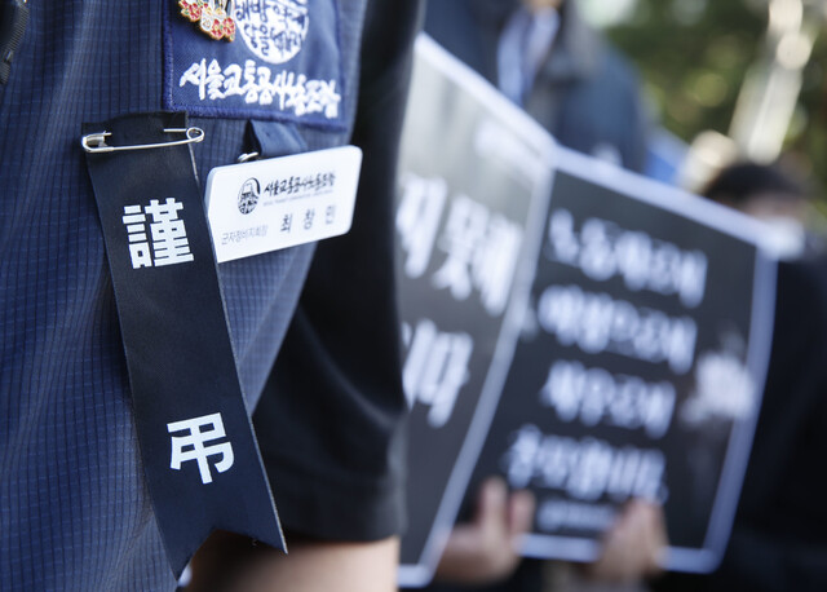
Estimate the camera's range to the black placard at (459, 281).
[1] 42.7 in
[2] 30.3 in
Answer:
1
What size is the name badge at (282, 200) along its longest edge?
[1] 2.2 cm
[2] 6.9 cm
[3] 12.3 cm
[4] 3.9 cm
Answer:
2
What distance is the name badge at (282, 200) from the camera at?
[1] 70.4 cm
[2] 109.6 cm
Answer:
1
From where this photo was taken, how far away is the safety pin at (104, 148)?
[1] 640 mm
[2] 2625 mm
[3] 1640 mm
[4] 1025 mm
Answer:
1
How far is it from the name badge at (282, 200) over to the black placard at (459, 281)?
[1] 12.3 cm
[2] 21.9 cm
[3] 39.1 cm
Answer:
3
